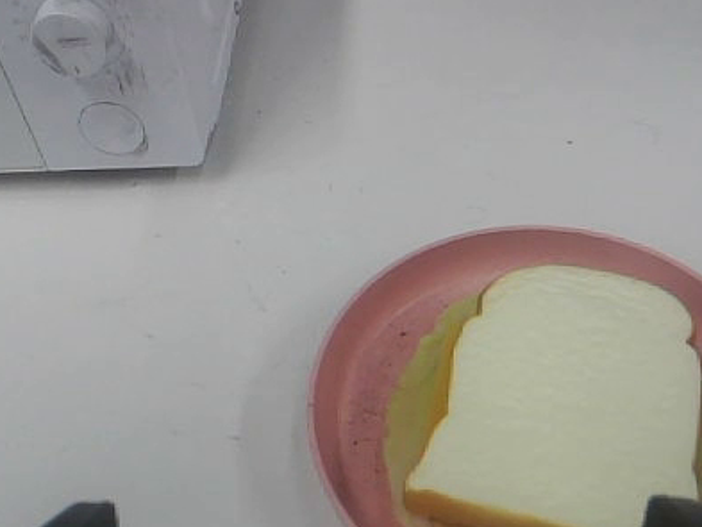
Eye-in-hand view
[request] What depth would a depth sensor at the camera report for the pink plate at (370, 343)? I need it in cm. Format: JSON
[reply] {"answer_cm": 43.3}
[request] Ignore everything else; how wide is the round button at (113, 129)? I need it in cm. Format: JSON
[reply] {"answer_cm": 3.6}
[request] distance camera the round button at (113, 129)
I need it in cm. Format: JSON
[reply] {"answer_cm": 50.2}
